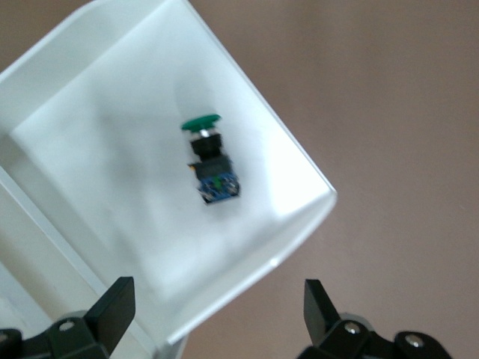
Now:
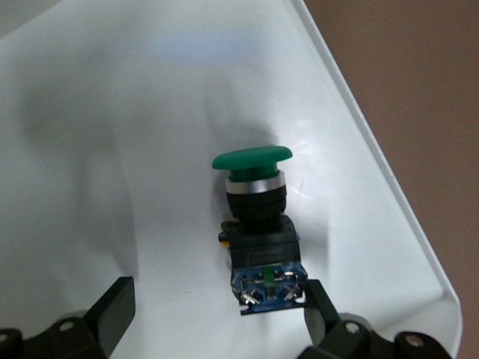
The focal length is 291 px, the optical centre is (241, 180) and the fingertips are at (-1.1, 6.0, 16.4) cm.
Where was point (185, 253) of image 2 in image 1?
[175, 185]
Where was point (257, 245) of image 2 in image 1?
[208, 165]
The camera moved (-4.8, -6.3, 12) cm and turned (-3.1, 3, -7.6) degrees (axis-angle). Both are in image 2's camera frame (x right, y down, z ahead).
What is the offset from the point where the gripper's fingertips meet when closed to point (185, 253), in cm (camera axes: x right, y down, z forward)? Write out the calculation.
In image 1: (175, 185)
Lens distortion: small
Corrected for the turn = (175, 185) rotated by (3.1, -3, 7.6) degrees = (160, 159)
Shift in y = 159 - 253 = -94 px
Pixels from centre = 159 - 180 = -21 px
Depth = (focal length * move down - pixels from centre * move ahead) / shift = (291 * (-6.3) - (-21) * 12) / (-94) = (-1833.3 - (-252)) / (-94) = -1581.3 / (-94) = 16.8 cm
Right of the camera = (x - centre x) * depth / focal length = (185 - 241) * 16.8 / 291 = -3.2 cm
Down from the camera = (y - centre y) * depth / focal length = (253 - 180) * 16.8 / 291 = 4.2 cm
Offset = (right, down, depth) - fingertips = (-3.2, 4.2, 16.8) - (-1.1, 6.0, 16.4) = (-2.1, -1.8, 0.4) cm
Between the fingers? maybe
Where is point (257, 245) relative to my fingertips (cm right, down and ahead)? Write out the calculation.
In image 1: (208, 165)
Lens distortion: small
Corrected for the turn = (208, 165) rotated by (3.1, -3, 7.6) degrees = (196, 144)
Shift in y = 144 - 245 = -101 px
Pixels from centre = 144 - 180 = -36 px
Depth = (focal length * move down - pixels from centre * move ahead) / shift = (291 * (-6.3) - (-36) * 12) / (-101) = (-1833.3 - (-432)) / (-101) = -1401.3 / (-101) = 13.9 cm
Right of the camera = (x - centre x) * depth / focal length = (257 - 241) * 13.9 / 291 = 0.8 cm
Down from the camera = (y - centre y) * depth / focal length = (245 - 180) * 13.9 / 291 = 3.1 cm
Offset = (right, down, depth) - fingertips = (0.8, 3.1, 13.9) - (-1.1, 6.0, 16.4) = (1.9, -2.9, -2.5) cm
Between the fingers? no
